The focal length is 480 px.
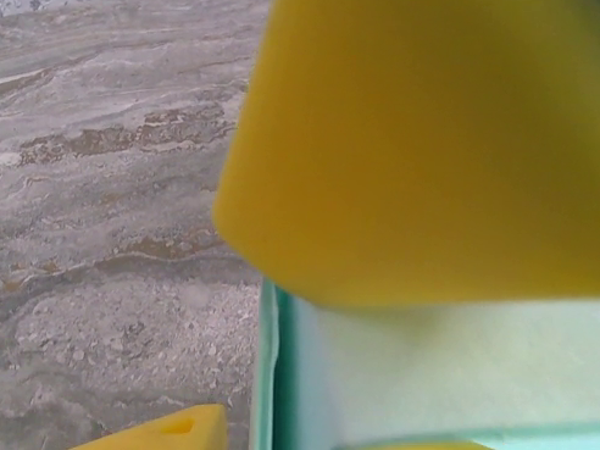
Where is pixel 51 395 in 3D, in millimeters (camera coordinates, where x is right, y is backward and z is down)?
(-80, -146, 55)

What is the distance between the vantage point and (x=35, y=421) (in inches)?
5.47

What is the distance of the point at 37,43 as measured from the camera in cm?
34.9

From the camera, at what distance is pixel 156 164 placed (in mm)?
251

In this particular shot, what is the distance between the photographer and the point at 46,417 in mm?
140

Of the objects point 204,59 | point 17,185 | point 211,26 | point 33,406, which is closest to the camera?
point 33,406

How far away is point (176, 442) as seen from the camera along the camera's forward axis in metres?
0.071

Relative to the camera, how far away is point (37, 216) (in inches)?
8.22

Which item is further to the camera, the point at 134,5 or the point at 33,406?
the point at 134,5

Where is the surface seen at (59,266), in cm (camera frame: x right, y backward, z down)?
(-9.8, -18.8, 1.7)

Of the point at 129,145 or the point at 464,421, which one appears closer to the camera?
the point at 464,421

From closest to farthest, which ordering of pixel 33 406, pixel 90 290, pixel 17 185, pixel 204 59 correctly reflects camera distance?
pixel 33 406
pixel 90 290
pixel 17 185
pixel 204 59

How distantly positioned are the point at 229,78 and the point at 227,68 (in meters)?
0.017

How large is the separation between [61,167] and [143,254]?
0.079 m

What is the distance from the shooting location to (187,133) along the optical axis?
0.277 meters

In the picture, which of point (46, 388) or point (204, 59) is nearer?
point (46, 388)

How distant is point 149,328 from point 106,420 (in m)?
0.037

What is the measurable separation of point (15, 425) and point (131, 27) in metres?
0.345

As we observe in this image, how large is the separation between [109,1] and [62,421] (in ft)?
1.335

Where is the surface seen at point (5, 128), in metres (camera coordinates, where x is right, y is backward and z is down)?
(-0.164, -0.259, -0.054)

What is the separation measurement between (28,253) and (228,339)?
9.3 centimetres

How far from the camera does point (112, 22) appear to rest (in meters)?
0.396

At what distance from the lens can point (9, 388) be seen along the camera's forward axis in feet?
0.478
